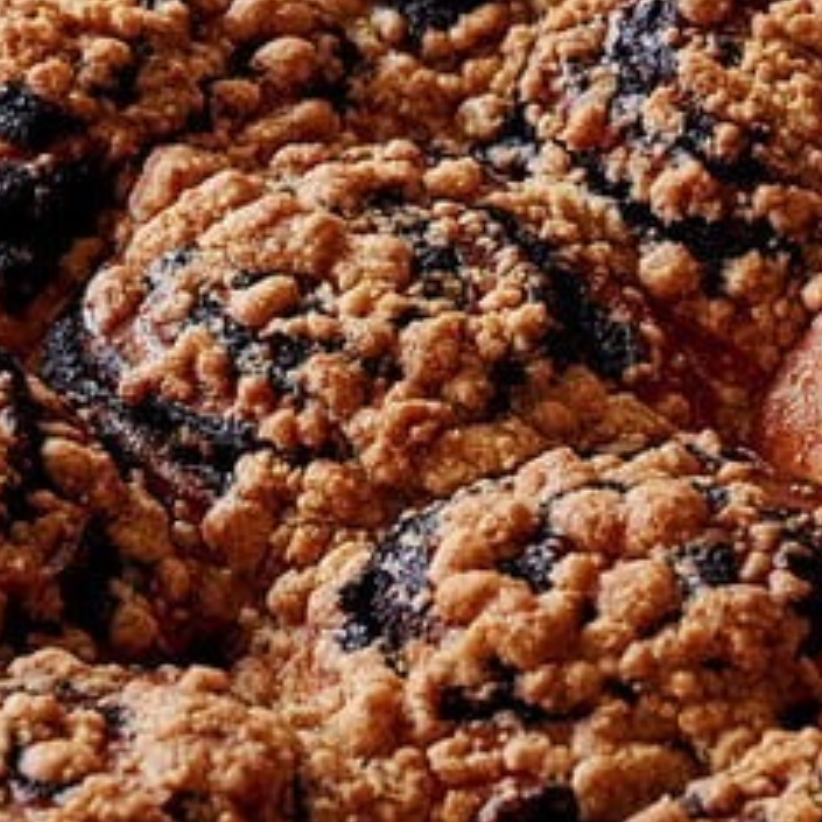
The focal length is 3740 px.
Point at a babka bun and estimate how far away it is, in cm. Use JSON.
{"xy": [358, 341], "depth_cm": 54.8}
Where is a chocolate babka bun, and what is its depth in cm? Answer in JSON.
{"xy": [592, 638], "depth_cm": 50.7}
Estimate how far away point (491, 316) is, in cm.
55.4
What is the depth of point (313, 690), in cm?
52.3
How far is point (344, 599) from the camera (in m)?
0.528
